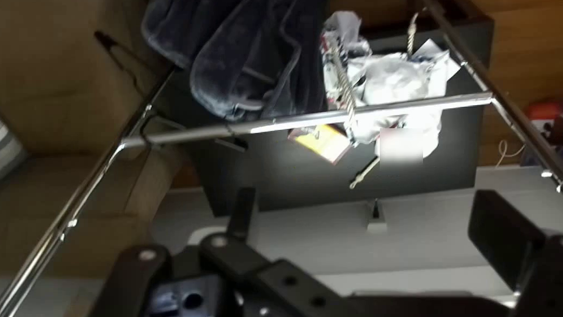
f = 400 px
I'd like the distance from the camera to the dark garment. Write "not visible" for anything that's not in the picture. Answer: around 950 millimetres
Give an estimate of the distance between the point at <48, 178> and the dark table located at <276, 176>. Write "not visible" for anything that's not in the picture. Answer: around 729 millimetres
